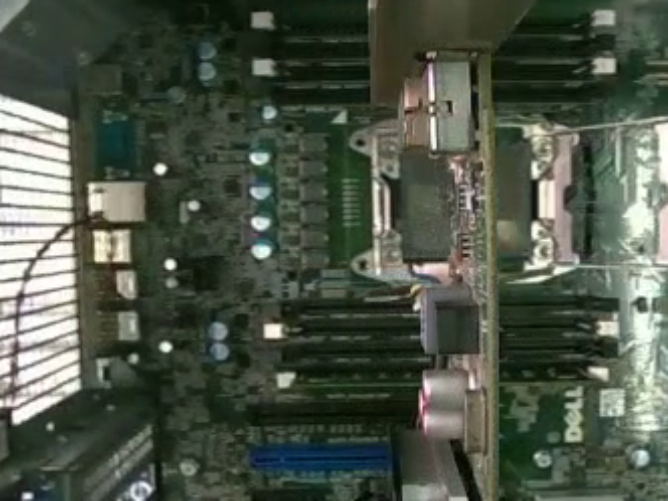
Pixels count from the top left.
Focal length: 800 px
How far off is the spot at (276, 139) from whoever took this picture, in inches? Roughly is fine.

14 inches

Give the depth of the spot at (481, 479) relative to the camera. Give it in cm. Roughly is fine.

13 centimeters

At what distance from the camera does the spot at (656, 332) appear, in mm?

354 millimeters

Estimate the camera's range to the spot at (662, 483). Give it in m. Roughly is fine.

0.36 meters

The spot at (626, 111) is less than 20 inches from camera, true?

yes

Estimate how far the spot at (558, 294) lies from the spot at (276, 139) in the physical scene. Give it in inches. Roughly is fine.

6 inches

